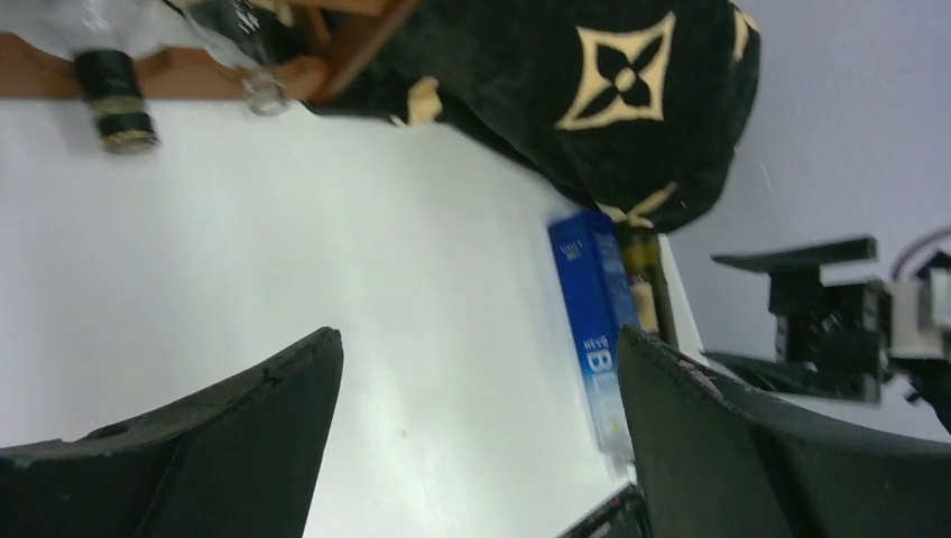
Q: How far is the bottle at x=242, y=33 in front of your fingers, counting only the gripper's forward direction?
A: 29.5 centimeters
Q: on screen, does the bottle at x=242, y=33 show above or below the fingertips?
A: above
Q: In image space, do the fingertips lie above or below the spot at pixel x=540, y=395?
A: above
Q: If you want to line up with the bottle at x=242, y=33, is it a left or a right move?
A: left
